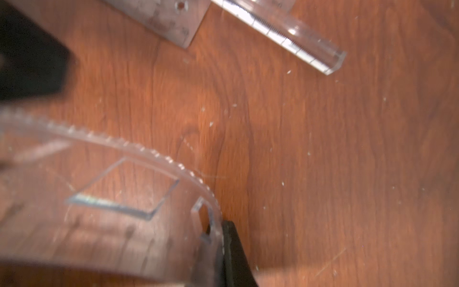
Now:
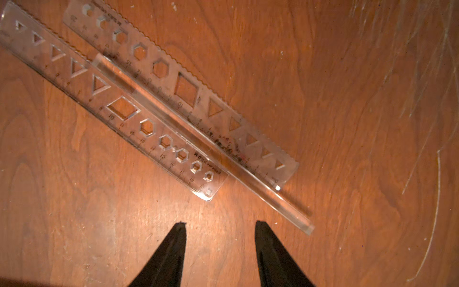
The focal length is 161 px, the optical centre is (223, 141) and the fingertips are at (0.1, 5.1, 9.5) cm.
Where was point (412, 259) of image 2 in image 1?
out of view
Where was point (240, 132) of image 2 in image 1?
out of view
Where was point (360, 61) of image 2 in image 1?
out of view
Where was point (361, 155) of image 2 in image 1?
out of view
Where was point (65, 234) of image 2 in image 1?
out of view
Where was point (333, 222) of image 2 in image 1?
[368, 60]
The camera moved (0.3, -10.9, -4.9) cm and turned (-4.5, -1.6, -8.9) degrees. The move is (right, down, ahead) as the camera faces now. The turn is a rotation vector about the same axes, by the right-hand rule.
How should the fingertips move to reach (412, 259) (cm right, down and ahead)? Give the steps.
Match in image 1: out of view, so can't triangulate
Depth by eye ~ 15.2 cm
Right of the camera ~ 17.8 cm
Down from the camera ~ 10.4 cm
Offset = (right, down, depth) - fingertips = (17.8, 10.4, 15.2) - (0.1, 5.1, 9.5) = (17.7, 5.3, 5.7) cm
Is that point where the fingertips would close? no
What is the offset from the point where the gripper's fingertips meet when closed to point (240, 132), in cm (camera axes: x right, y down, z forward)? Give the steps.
Match in image 1: out of view, so can't triangulate
Depth by eye ~ 13.4 cm
Right of the camera = (x - centre x) * depth / focal length = (240 - 223) * 13.4 / 161 = 1.4 cm
Down from the camera = (y - centre y) * depth / focal length = (132 - 141) * 13.4 / 161 = -0.7 cm
Offset = (right, down, depth) - fingertips = (1.4, -0.7, 13.4) - (0.1, 5.1, 9.5) = (1.3, -5.8, 3.9) cm
Is that point where the fingertips would close? no
